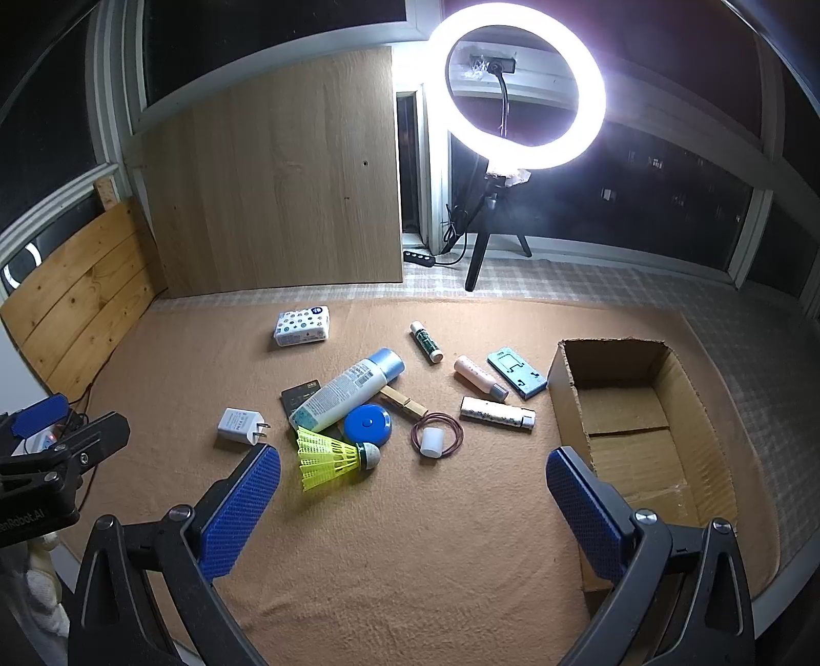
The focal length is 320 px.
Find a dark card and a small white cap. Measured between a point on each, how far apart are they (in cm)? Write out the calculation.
Dark card: pixel (298, 397), depth ≈ 35.8 cm
Small white cap: pixel (432, 442), depth ≈ 29.9 cm
Difference across the image ≈ 15.9 cm
Depth difference = 35.8 − 29.9 = 5.9 cm
Straight-line distance = √(difference across the image² + depth difference²) = √(15.9² + 5.9²) = 17.0 cm
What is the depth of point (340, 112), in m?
0.368
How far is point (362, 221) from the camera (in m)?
0.470
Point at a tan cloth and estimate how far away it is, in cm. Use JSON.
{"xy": [410, 564], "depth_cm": 22.7}
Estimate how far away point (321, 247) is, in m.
0.500
